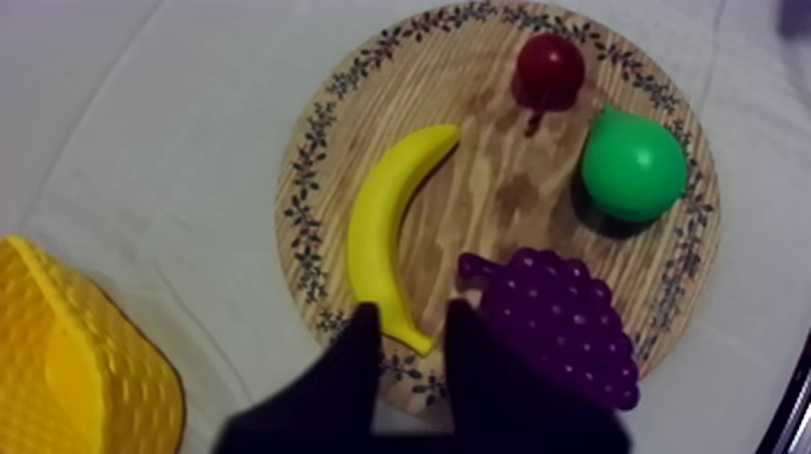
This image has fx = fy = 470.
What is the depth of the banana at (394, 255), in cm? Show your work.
Physical span ~ 13.4 cm
Edges: (385, 332), (410, 135)
Apparent span = sqrt((410 - 385)**2 + (332 - 135)**2) = 199 px
Distance from the camera = focal length * physical span / apparent span = 470 * 13.4 / 199 = 31.6 cm
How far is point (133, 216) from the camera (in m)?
0.394
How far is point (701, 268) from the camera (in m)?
0.272
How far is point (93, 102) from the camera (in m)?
0.443
